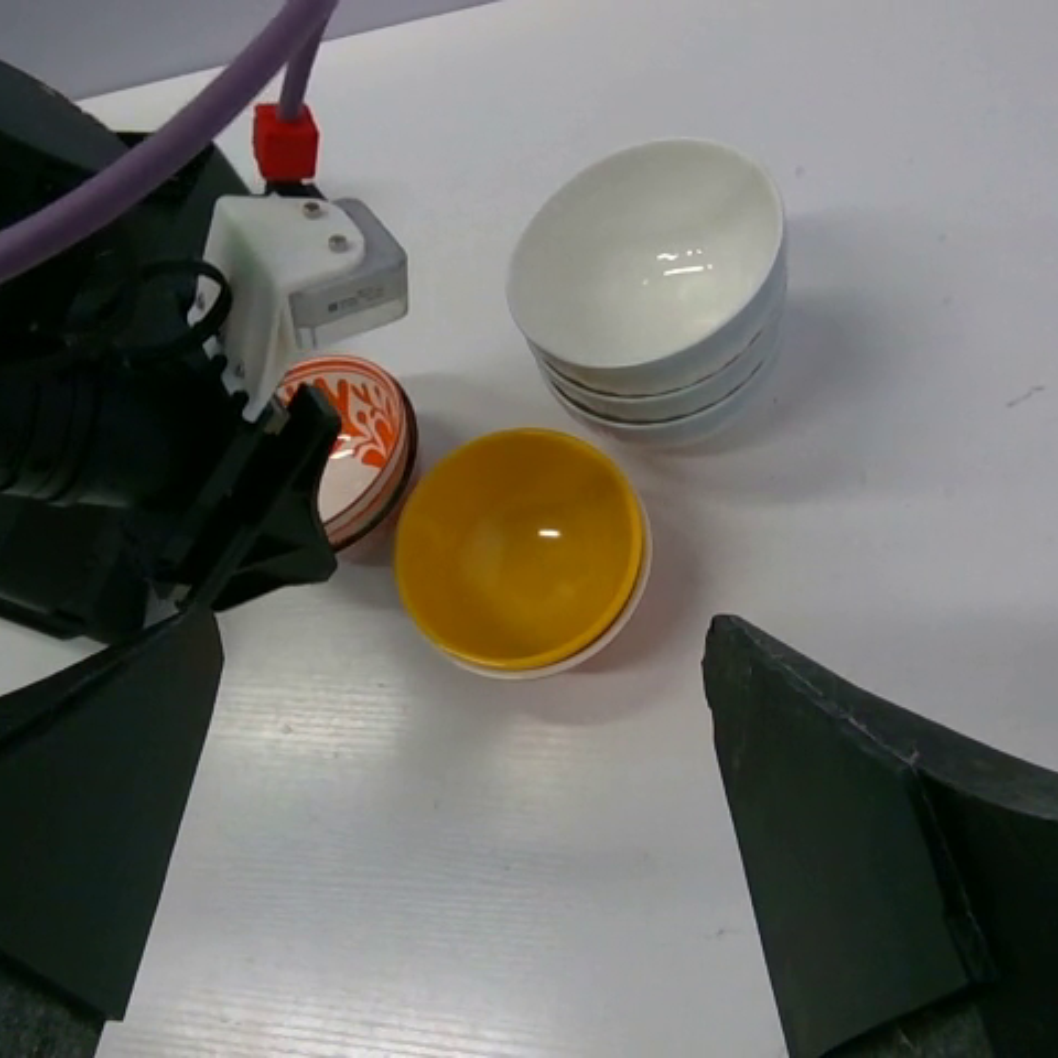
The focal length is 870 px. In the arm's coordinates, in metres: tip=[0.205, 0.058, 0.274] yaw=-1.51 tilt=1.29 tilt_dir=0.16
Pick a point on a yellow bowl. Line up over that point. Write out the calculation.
Yellow bowl: pixel (521, 538)
Going straight down, the gripper lands at: (664, 791)
Error right in the image ≈ -0.057 m
Error up in the image ≈ 0.116 m
Image right, in the arm's axes = (cos(yaw), sin(yaw)) = (cos(-1.51), sin(-1.51)) = (0.061, -0.998)
Image up, in the arm's axes = (-sin(yaw), cos(yaw)) = (0.998, 0.061)
Move = error right × image right + error up × image up = -0.057 × (0.061, -0.998) + 0.116 × (0.998, 0.061) = (0.112, 0.064) m
Target = tip + move = (0.205, 0.058) + (0.112, 0.064) = (0.317, 0.122) m
Length of the move = √(0.112² + 0.064²) = 0.129 m
Lined up already (within 0.02 m)? 0.129 ≥ 0.02, so no
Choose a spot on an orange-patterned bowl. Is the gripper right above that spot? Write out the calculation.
Orange-patterned bowl: pixel (373, 457)
Going straight down, the gripper lands at: (664, 791)
Error right in the image ≈ -0.140 m
Error up in the image ≈ 0.174 m
Image right, in the arm's axes = (cos(yaw), sin(yaw)) = (cos(-1.51), sin(-1.51)) = (0.061, -0.998)
Image up, in the arm's axes = (-sin(yaw), cos(yaw)) = (0.998, 0.061)
Move = error right × image right + error up × image up = -0.140 × (0.061, -0.998) + 0.174 × (0.998, 0.061) = (0.165, 0.150) m
Target = tip + move = (0.205, 0.058) + (0.165, 0.150) = (0.370, 0.208) m
Length of the move = √(0.165² + 0.150²) = 0.223 m
Lined up (within 0.02 m)? 0.223 ≥ 0.02, so no
